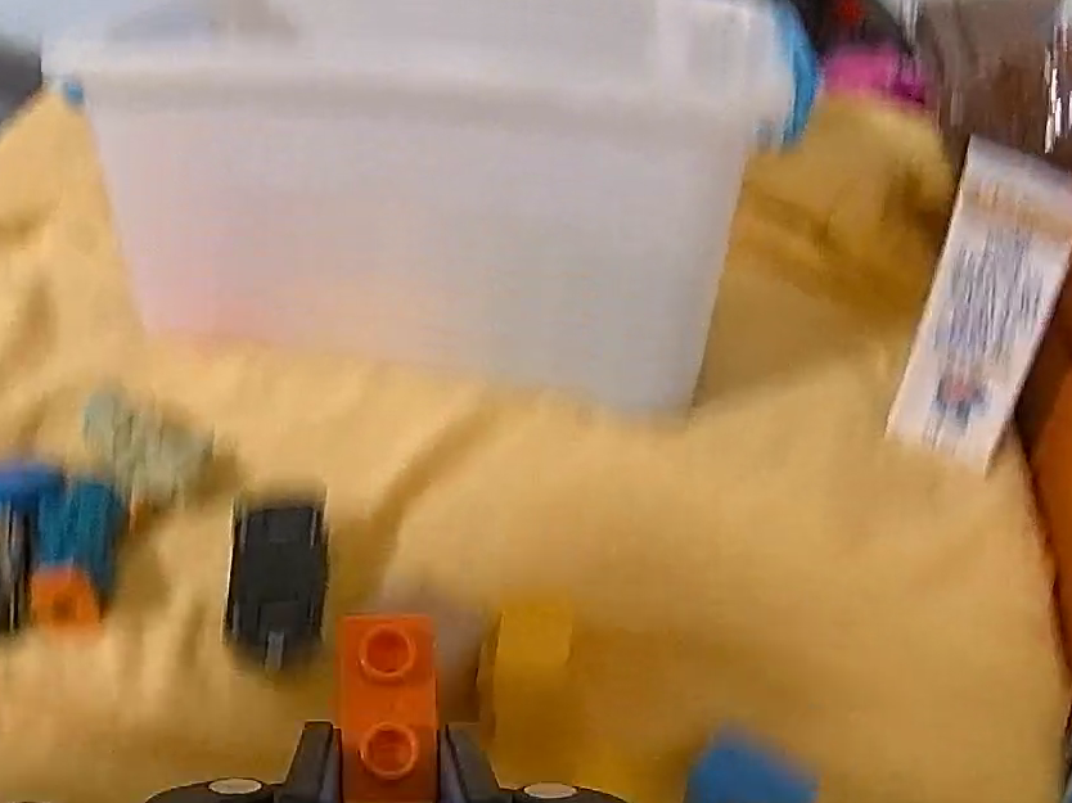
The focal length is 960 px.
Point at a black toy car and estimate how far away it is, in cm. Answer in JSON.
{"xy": [280, 568], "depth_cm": 27.7}
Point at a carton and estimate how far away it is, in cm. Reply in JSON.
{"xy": [981, 305], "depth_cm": 29.4}
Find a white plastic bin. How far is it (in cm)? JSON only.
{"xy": [422, 202], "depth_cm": 30.4}
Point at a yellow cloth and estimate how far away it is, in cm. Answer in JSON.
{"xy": [782, 536], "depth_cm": 29.9}
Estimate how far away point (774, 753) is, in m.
0.22
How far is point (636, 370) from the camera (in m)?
0.33
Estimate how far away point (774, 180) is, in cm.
40.6
